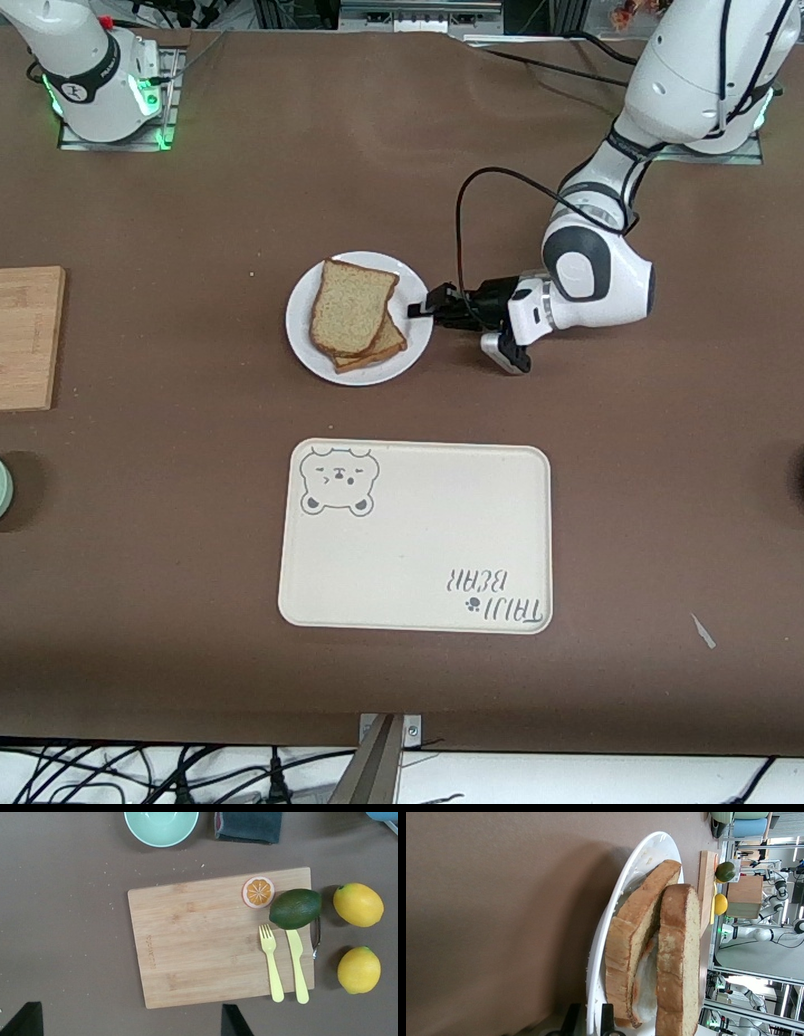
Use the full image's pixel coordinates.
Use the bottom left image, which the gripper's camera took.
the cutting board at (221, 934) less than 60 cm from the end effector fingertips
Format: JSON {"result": true}
